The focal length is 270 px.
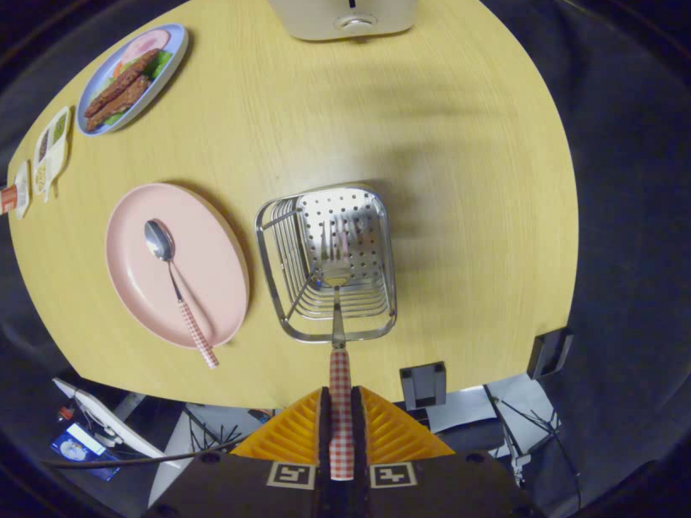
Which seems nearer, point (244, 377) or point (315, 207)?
point (315, 207)

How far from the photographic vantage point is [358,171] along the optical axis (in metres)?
0.23

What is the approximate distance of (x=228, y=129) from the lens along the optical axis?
216 millimetres

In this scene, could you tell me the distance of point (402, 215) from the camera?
0.770 feet

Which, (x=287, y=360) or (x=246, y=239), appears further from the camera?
(x=287, y=360)

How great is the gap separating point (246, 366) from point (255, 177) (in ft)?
0.82

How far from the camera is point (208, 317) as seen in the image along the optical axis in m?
0.27

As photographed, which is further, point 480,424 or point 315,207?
point 480,424

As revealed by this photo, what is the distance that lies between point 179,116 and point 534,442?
9.322 feet

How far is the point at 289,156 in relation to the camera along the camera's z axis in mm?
224

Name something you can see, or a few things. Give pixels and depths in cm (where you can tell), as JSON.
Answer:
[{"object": "spoon", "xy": [174, 280], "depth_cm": 25.4}, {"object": "fork", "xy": [339, 360], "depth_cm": 14.4}, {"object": "pink plate", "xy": [216, 254], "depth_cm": 24.9}, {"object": "round wooden table", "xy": [470, 175], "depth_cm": 21.9}, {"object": "wire cutlery holder", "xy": [288, 254]}]

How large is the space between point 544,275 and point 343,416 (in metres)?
0.27

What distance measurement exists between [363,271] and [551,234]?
0.21m

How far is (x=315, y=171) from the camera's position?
0.23 metres

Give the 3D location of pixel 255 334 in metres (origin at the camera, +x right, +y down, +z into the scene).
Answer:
(-0.100, 0.095, 0.280)

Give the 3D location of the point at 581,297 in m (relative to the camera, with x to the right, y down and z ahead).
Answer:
(0.319, 0.053, 0.259)

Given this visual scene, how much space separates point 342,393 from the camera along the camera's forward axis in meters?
0.12

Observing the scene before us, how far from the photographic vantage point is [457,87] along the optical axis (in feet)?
0.62
